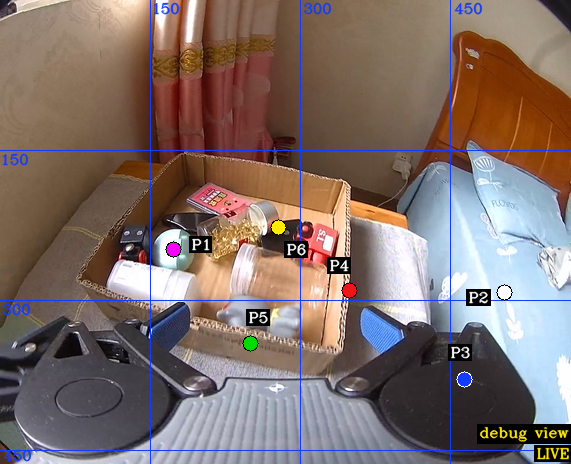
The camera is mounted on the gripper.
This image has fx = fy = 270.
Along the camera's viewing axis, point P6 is 35.1cm out.
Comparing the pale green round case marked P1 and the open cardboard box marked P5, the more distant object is the pale green round case.
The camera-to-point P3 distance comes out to 4.9cm.
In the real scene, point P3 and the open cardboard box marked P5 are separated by 17.5cm, point to point.
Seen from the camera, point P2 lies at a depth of 49.2cm.
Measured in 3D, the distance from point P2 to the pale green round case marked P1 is 74.3cm.
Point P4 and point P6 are 12.4cm apart.
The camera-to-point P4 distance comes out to 32.9cm.
